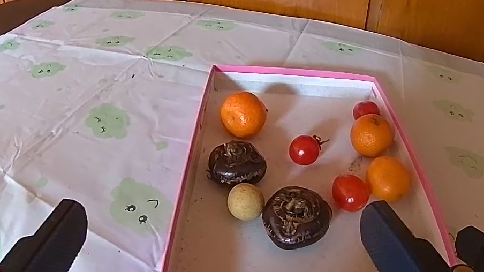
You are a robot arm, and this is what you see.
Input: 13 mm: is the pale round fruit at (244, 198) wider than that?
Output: yes
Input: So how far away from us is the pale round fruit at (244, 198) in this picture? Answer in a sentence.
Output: From where the picture was taken, the pale round fruit at (244, 198) is about 22.0 cm away.
